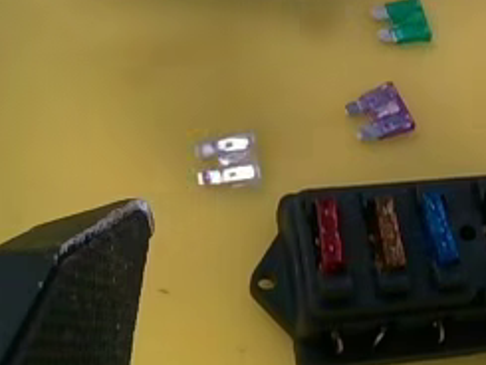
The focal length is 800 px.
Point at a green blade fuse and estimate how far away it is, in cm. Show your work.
Pixel: (409, 26)
Endpoints: (379, 31), (424, 16)
Size in pixels = sqrt((424 - 379)^2 + (31 - 16)^2) = 47 px
Physical size ≈ 1.6 cm
Distance from the camera = focal length * physical size / size in pixels = 800 * 1.6 / 47 = 27.2 cm
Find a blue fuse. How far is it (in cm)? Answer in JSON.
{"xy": [439, 235], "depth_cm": 20.1}
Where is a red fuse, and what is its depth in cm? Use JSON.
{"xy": [330, 244], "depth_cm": 19.5}
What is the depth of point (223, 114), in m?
0.250
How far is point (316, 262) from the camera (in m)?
0.196
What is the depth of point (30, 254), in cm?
7.4
